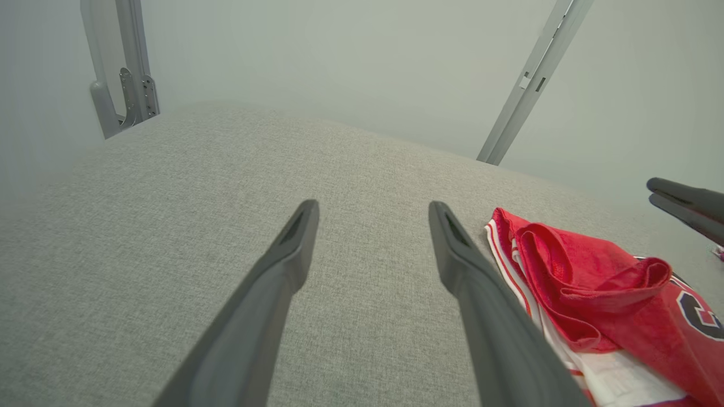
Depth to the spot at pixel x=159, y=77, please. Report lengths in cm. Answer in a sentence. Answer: That's 76.5 centimetres.
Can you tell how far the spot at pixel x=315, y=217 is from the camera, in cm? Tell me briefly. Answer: Estimated at 9.9 centimetres.
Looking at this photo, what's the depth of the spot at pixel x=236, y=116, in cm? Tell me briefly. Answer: 40.8 centimetres, roughly.
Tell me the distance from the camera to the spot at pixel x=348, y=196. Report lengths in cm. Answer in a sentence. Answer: Its depth is about 29.6 centimetres.
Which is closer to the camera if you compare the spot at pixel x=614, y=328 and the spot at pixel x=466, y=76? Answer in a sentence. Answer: The spot at pixel x=614, y=328 is in front.
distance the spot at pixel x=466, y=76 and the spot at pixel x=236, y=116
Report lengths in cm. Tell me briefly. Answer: Roughly 55.2 centimetres.
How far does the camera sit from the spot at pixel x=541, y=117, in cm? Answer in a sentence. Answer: That's 72.0 centimetres.
